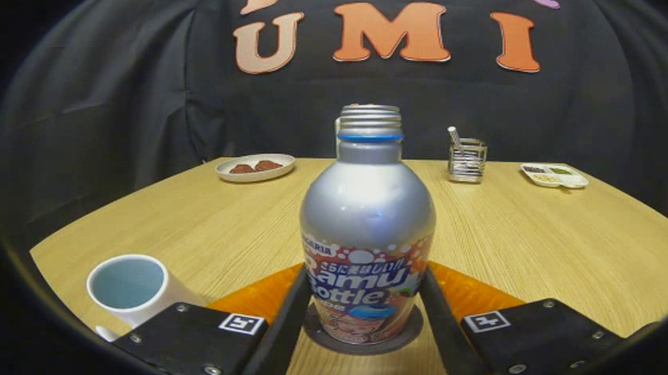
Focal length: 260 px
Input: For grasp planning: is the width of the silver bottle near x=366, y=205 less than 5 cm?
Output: nope
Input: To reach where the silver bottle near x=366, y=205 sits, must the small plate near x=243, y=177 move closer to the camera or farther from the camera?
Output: closer
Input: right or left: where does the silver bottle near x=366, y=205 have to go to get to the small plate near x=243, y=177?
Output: left
